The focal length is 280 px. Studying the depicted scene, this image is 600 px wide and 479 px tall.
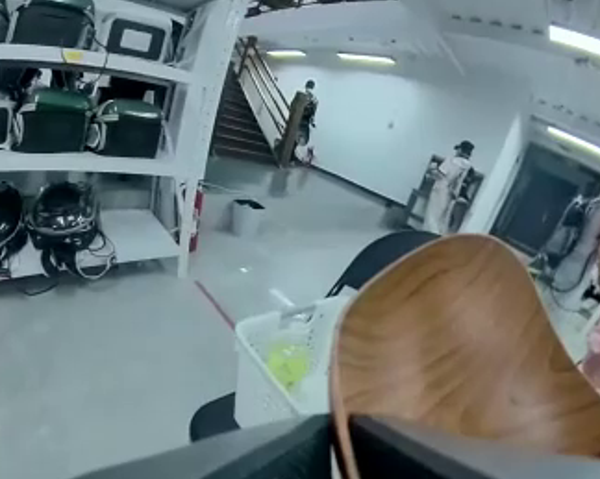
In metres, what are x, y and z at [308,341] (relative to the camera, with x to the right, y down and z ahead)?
(0.014, 0.194, 0.508)

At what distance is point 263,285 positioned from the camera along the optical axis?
5.516ft

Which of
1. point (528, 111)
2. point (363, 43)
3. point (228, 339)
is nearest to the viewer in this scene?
point (228, 339)

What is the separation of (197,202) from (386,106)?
163.24 inches

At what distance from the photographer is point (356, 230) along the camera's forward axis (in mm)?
3363

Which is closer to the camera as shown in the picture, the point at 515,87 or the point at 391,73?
the point at 515,87

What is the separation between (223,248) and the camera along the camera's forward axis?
1991 millimetres

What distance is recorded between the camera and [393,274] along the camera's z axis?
6.27 inches

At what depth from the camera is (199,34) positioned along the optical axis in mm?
1402

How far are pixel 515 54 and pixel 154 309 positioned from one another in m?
4.461

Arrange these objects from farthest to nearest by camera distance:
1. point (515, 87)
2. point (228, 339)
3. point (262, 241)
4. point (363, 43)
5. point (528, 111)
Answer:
point (363, 43) > point (528, 111) > point (515, 87) > point (262, 241) > point (228, 339)

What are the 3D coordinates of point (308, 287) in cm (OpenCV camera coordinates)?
(5.2, 31.4, 180.2)

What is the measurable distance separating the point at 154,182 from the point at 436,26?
3.434 meters

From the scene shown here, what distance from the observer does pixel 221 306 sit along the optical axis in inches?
54.77

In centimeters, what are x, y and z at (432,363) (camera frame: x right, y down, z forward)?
(8.7, 8.2, 16.0)

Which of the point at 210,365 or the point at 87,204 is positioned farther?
the point at 87,204

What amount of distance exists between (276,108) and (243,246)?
369.2cm

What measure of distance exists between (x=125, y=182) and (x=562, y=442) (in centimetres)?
228.2

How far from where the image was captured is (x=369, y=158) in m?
4.850

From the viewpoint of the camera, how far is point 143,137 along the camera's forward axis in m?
1.184

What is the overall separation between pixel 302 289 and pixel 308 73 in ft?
18.380

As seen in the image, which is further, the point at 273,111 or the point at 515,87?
the point at 273,111

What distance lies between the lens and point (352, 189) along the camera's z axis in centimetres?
496.9
